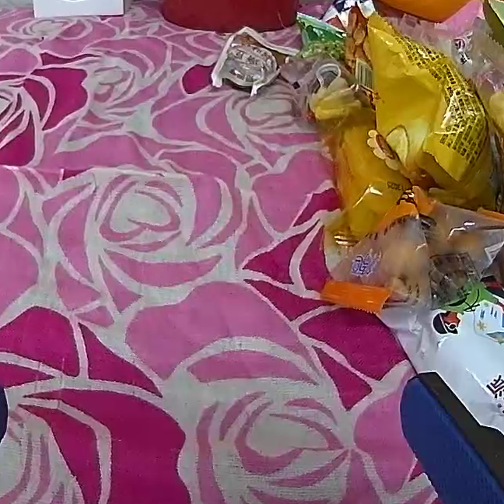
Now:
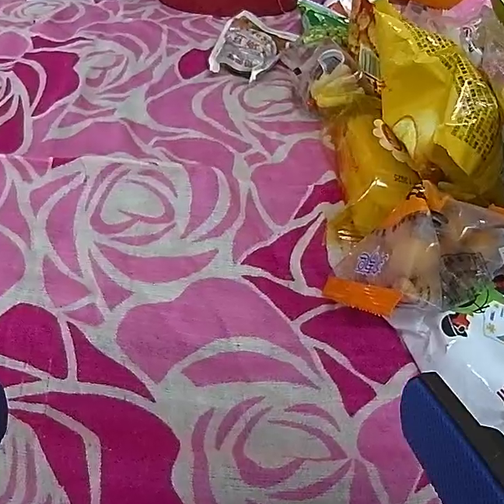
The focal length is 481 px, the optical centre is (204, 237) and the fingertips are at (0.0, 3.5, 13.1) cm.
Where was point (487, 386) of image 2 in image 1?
[477, 381]
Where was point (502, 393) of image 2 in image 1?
[492, 386]
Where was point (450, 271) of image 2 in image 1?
[440, 272]
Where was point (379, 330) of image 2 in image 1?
[375, 330]
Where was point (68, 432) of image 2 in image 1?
[81, 425]
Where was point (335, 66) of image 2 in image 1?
[332, 80]
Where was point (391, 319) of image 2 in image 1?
[385, 318]
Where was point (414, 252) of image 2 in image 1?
[403, 253]
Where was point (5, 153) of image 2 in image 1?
[17, 165]
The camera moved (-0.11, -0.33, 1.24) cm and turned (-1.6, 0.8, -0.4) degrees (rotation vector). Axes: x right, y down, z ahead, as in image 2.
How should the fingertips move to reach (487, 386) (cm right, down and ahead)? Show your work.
Same point in image 1: (477, 381)
Lens distortion: too large to triangulate
Depth ≈ 14.8 cm
Right of the camera ≈ 10.4 cm
Down from the camera ≈ 5.5 cm
Offset = (right, down, depth) - fingertips = (10.4, 5.5, 14.8) - (0.0, 3.5, 13.1) = (10.4, 2.0, 1.7) cm
Between the fingers? no
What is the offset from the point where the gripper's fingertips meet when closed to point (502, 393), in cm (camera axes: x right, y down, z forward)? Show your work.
Same point in image 1: (492, 386)
Lens distortion: too large to triangulate
Depth ≈ 14.3 cm
Right of the camera ≈ 10.8 cm
Down from the camera ≈ 5.6 cm
Offset = (right, down, depth) - fingertips = (10.8, 5.6, 14.3) - (0.0, 3.5, 13.1) = (10.8, 2.1, 1.2) cm
Between the fingers? no
